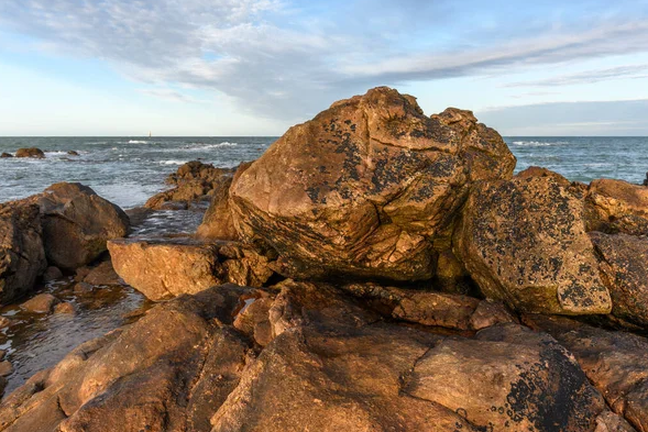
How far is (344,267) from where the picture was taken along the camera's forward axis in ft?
19.3

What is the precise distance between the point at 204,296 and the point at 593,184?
9525mm

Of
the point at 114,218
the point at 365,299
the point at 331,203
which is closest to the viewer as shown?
the point at 331,203

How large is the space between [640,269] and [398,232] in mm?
3158

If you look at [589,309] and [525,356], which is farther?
[589,309]

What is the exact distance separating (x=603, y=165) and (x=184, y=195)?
40.5 meters

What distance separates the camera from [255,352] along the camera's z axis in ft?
13.9

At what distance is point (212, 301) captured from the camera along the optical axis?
5.39 meters

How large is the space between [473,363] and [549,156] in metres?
57.2

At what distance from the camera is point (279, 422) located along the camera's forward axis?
3.03m

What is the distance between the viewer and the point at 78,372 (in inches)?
191

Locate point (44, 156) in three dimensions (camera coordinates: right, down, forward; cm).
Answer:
(-4009, -853, 5606)

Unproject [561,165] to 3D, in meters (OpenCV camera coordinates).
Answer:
(24.66, -5.26, 40.64)

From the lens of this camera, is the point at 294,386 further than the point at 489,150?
No

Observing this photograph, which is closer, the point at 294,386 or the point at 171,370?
the point at 294,386

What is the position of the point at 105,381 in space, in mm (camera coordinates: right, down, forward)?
(-2416, 1833, 4325)

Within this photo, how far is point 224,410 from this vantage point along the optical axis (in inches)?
134

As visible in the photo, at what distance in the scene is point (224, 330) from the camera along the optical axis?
449cm

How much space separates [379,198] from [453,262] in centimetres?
218

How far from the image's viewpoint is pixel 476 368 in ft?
11.0

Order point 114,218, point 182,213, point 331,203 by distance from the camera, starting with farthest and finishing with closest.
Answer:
point 182,213, point 114,218, point 331,203

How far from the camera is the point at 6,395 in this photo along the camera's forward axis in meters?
5.73

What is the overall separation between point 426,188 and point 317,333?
2.39 meters
